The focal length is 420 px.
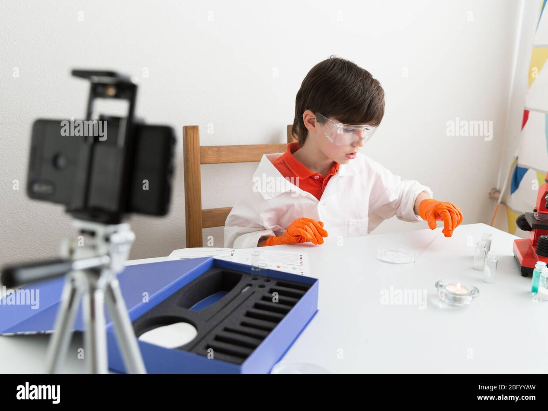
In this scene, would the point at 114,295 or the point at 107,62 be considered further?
the point at 107,62

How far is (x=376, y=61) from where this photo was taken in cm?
209

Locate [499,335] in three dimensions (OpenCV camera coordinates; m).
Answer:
(0.42, 0.24, 0.79)

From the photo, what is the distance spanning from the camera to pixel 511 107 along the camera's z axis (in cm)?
247

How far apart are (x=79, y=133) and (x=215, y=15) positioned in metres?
1.49

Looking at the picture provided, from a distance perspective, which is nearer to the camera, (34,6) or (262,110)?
(34,6)

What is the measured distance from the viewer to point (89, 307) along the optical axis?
38 cm

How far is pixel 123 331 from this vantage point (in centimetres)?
40

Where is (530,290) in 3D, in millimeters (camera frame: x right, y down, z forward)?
(595, 196, 981)

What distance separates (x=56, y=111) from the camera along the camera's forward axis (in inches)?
60.5

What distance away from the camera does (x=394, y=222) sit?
2409 millimetres

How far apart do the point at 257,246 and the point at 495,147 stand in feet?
6.25

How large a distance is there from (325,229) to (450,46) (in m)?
1.41

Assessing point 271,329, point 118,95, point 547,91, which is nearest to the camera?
point 118,95

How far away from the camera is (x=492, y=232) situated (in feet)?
4.54

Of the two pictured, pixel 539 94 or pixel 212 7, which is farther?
pixel 539 94

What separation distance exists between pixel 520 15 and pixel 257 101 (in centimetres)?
162

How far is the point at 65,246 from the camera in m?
0.39

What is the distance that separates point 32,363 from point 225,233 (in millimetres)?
824

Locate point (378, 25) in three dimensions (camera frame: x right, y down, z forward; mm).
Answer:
(507, -870, 2052)

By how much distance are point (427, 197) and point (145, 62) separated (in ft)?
3.86

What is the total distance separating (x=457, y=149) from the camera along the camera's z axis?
243 centimetres

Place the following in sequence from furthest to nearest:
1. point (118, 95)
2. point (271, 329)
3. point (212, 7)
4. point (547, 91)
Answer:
1. point (547, 91)
2. point (212, 7)
3. point (271, 329)
4. point (118, 95)
